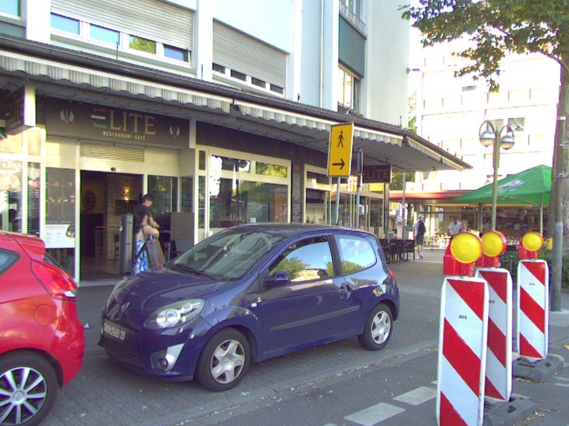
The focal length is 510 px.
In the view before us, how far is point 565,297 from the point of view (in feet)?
34.6

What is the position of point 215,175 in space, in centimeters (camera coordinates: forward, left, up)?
(1215, 164, 85)

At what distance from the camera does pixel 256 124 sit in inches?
447

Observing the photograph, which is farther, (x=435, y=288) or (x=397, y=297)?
(x=435, y=288)

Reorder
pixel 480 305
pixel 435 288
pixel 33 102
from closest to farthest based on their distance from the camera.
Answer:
pixel 33 102, pixel 480 305, pixel 435 288

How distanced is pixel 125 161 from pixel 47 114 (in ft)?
6.85

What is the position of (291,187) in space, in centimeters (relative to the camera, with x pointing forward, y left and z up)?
(1405, -18, 68)

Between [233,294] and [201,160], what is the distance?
7.43 metres

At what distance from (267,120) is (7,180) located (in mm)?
5476

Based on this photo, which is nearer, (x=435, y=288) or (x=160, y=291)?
(x=160, y=291)

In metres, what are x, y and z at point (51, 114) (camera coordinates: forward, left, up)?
(9.10, 4.18, 1.69)

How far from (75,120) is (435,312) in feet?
23.7

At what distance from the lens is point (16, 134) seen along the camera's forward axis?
875 cm

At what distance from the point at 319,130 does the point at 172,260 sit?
777cm

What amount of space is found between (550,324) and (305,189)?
815 cm

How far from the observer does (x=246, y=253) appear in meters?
5.16

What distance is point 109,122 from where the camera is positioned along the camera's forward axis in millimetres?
9854

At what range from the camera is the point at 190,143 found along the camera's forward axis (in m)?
11.1

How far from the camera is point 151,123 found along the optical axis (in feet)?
34.4

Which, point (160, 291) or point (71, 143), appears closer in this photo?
point (160, 291)

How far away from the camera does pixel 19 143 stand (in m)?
8.81

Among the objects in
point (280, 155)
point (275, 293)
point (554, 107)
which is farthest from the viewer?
point (554, 107)

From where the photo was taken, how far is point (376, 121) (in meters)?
11.9
